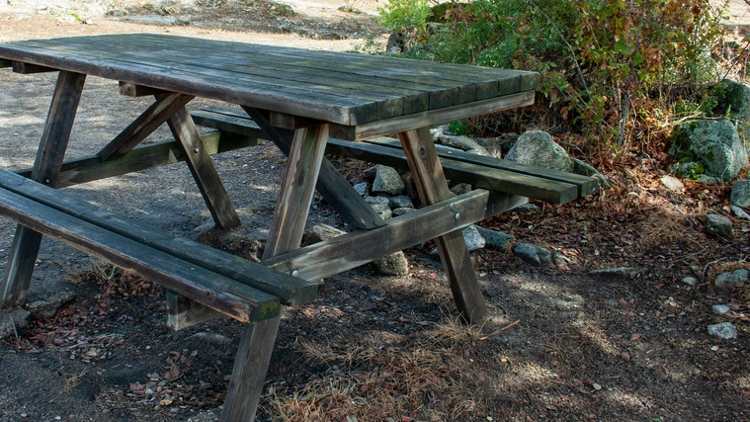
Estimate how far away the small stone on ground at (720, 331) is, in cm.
285.7
